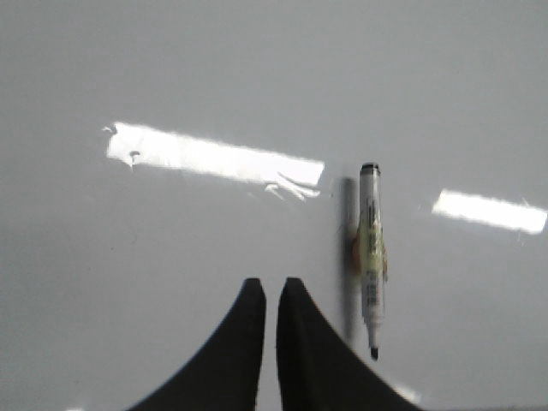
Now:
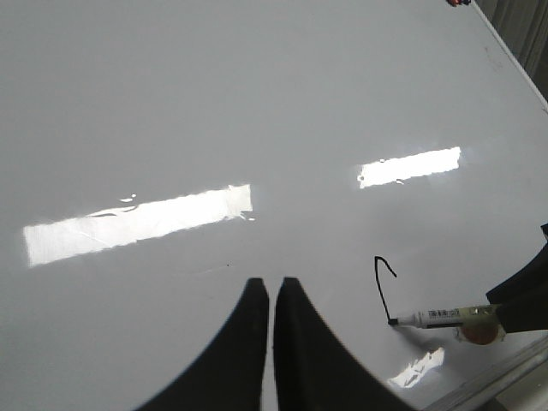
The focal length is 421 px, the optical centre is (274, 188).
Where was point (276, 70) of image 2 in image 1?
[444, 44]
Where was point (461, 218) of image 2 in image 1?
out of view
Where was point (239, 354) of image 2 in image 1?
on the gripper
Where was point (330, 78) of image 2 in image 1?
[492, 74]
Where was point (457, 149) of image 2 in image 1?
out of view
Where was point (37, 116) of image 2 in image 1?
out of view
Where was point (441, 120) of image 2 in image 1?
out of view
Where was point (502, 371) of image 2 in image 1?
out of view
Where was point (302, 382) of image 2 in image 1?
on the gripper
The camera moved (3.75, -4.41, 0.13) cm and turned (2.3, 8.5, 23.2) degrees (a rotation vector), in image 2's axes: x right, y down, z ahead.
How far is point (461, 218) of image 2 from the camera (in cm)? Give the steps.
Same point in image 1: out of view, so can't triangulate
Estimated depth ≈ 47.6 cm
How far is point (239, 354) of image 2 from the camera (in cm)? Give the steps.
Same point in image 1: it moves with the camera, so can't triangulate
Estimated depth ≈ 7.5 cm
